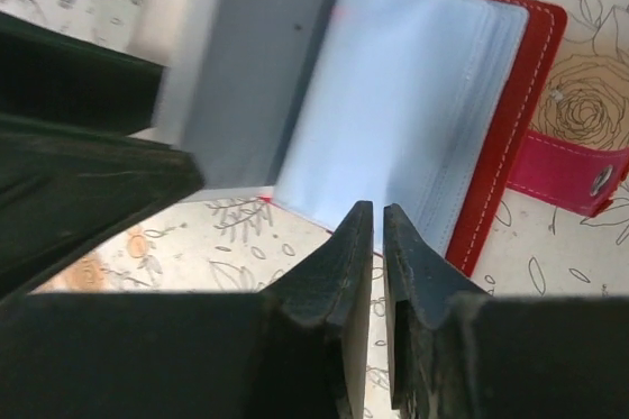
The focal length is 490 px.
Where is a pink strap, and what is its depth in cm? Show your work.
Pixel: (568, 174)
Opposite edges: (519, 152), (616, 185)
Size in the image = sqrt((616 - 519)^2 + (185 - 152)^2) = 102 px
Real size: about 3.2 cm
Depth = focal length * real size / size in the image = 490 * 3.2 / 102 = 15.4 cm
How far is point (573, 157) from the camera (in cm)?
15.8
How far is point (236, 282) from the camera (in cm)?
21.4
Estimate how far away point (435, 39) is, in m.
0.165
